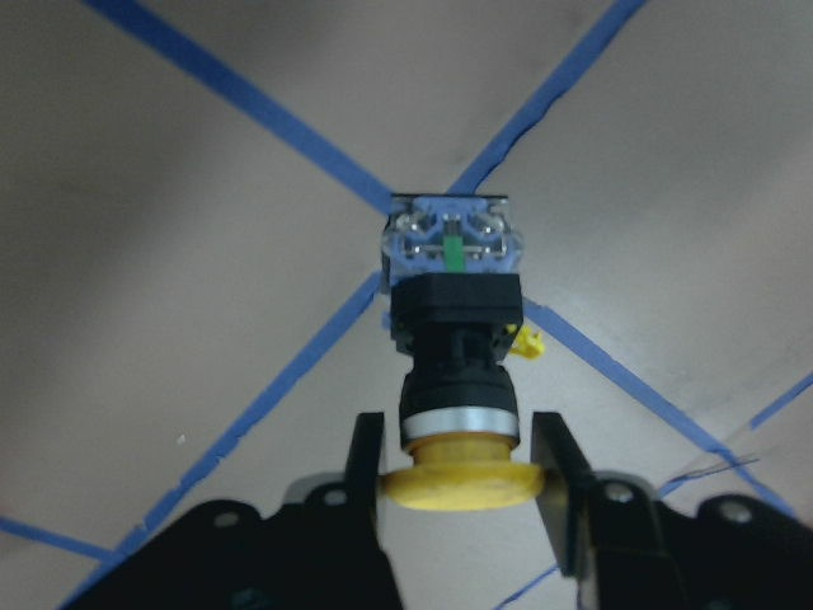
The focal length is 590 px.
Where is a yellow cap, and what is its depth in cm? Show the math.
Location: (464, 470)
Edge pixels: (399, 471), (540, 471)
Span in pixels = 540 − 399 = 141 px
Actual span ≈ 3.2 cm
Depth = focal length × actual span / span in pixels = 590 × 3.2 / 141 = 13.4 cm
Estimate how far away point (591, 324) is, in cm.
26.5
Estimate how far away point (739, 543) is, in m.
0.102
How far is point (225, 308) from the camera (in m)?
0.232
